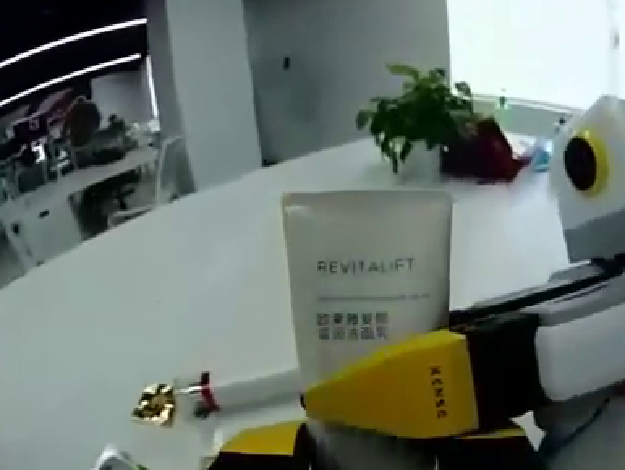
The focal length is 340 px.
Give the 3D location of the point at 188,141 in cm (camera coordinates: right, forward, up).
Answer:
(-106.6, 272.7, 79.4)

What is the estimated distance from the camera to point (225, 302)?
0.569 m

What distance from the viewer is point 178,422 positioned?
13.83 inches

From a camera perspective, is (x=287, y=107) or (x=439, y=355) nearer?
(x=439, y=355)

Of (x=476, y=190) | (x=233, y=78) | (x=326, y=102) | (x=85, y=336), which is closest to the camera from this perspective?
(x=85, y=336)

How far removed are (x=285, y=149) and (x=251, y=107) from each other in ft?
2.782

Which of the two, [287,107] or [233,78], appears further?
[287,107]

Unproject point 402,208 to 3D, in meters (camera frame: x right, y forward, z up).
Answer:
(0.029, 0.107, 0.009)

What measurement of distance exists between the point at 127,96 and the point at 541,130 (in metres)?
5.608

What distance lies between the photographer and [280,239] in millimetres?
759

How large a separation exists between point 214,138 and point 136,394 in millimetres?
2775

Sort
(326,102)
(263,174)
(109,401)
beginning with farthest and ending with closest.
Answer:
(326,102) → (263,174) → (109,401)

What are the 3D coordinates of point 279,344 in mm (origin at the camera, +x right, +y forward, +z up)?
(-48, 461, -151)

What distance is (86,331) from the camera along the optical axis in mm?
532

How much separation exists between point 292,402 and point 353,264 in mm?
318

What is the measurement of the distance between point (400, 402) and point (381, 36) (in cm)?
295.3

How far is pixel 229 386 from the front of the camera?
354 millimetres

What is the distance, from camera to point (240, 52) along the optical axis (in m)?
2.758

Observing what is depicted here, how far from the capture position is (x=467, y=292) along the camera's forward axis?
1.631ft

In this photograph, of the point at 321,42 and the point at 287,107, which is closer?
the point at 321,42

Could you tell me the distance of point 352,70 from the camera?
9.168 feet

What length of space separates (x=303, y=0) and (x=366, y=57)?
0.992 m

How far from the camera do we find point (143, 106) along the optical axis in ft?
16.174
